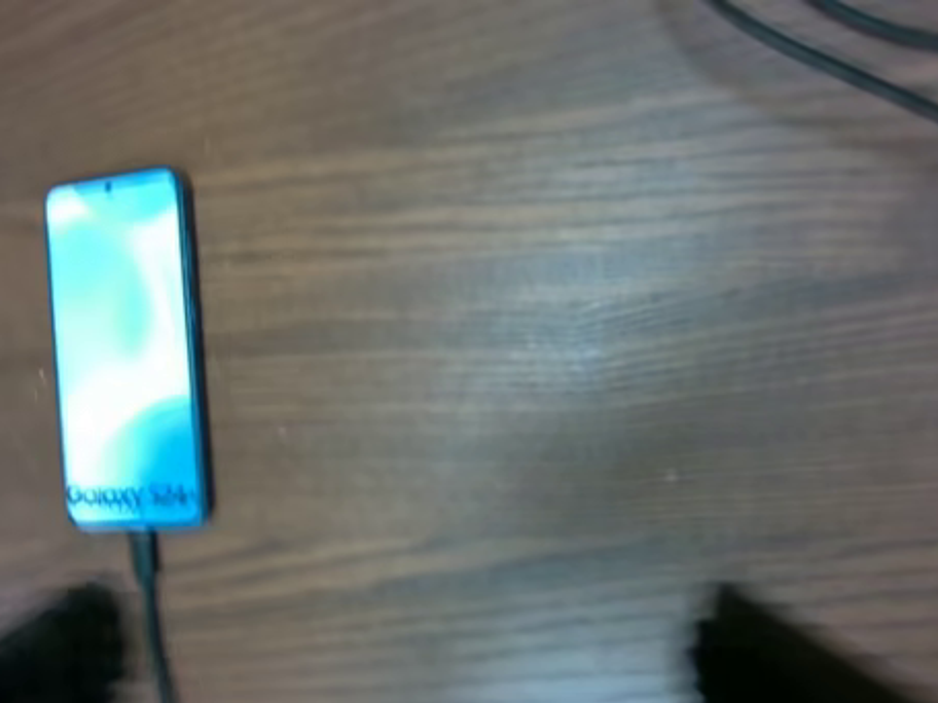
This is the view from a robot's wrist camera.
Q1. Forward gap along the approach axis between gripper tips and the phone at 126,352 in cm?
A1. It's 20.5 cm.

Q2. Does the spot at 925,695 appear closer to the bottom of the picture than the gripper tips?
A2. Yes.

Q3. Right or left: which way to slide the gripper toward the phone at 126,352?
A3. Should be left.

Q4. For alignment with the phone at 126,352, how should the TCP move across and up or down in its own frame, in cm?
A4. You'd move 13.7 cm left and 4.9 cm down.

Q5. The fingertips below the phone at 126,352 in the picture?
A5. Yes.

